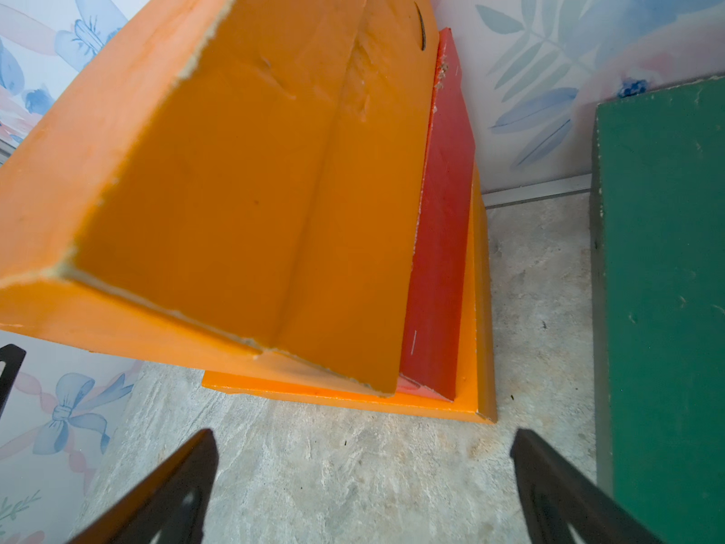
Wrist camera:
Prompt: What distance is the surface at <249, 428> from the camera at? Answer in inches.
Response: About 18.6 inches from the camera.

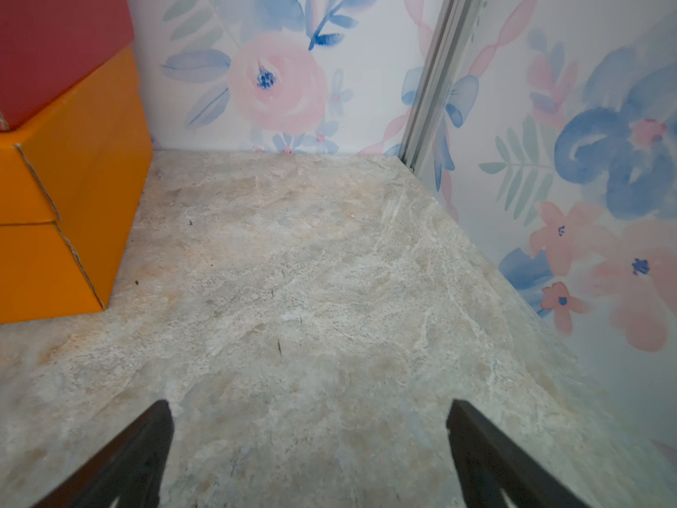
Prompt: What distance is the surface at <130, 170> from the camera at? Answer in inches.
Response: About 10.7 inches from the camera.

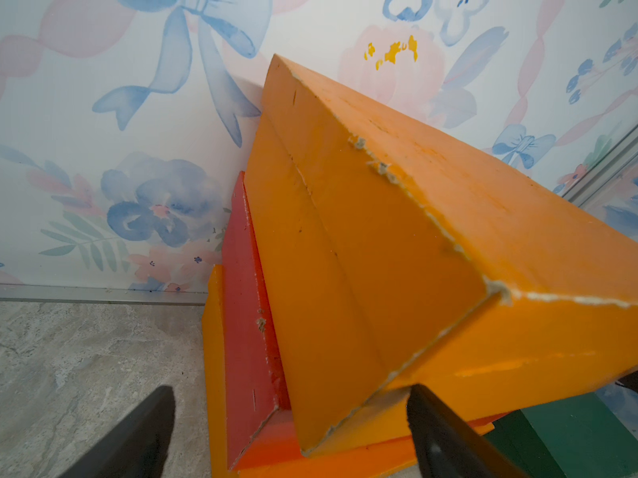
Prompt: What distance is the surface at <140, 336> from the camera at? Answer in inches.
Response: About 13.5 inches from the camera.

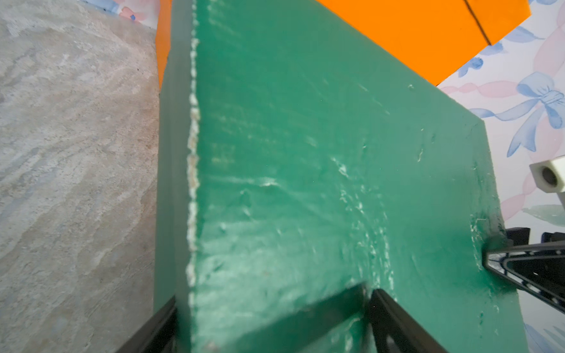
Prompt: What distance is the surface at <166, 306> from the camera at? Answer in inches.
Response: About 3.1 inches from the camera.

